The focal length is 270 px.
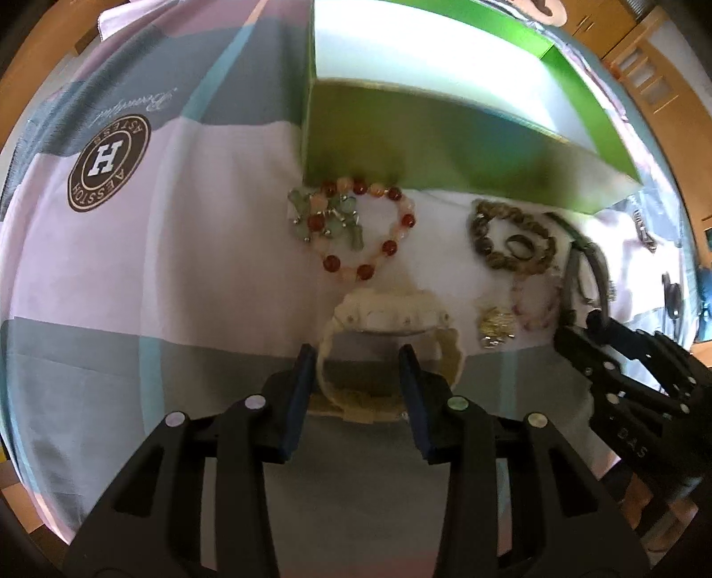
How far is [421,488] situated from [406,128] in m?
0.181

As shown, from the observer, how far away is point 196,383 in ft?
0.360

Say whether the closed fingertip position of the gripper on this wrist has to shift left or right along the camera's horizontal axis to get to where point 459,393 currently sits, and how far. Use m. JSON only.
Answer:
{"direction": "right", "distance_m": 0.057}

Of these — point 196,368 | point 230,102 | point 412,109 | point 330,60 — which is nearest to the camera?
point 412,109

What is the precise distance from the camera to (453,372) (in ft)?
0.391

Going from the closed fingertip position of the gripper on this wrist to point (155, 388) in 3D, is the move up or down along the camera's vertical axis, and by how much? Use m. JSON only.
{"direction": "down", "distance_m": 0.019}

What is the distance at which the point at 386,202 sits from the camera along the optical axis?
0.480 feet

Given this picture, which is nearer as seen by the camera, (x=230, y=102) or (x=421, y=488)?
(x=421, y=488)

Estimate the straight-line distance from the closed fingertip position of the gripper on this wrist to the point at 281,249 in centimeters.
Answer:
6.2

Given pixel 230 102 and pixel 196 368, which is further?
pixel 230 102

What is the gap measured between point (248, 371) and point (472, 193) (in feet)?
0.541

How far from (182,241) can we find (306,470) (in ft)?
0.434

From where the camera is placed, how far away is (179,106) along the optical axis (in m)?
0.134

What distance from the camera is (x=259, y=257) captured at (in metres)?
0.128

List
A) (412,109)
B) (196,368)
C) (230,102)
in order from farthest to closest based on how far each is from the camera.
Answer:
(230,102), (196,368), (412,109)

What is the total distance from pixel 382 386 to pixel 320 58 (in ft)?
0.771

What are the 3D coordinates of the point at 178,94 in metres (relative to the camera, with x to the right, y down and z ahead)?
(-0.132, -0.141, 0.135)

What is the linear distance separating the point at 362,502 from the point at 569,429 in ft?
0.566

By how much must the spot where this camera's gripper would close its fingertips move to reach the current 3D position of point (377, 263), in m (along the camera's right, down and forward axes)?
(0.011, -0.045, 0.008)

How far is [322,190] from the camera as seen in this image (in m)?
0.125

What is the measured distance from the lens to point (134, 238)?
0.115 m

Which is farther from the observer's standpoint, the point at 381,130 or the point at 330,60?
the point at 330,60

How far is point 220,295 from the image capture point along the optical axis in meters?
0.120

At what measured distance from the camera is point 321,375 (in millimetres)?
108

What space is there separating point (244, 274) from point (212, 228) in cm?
3.1

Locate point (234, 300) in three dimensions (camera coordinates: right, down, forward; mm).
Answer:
(-58, 9, 121)

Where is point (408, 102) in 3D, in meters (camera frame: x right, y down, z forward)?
(0.019, -0.065, 0.082)
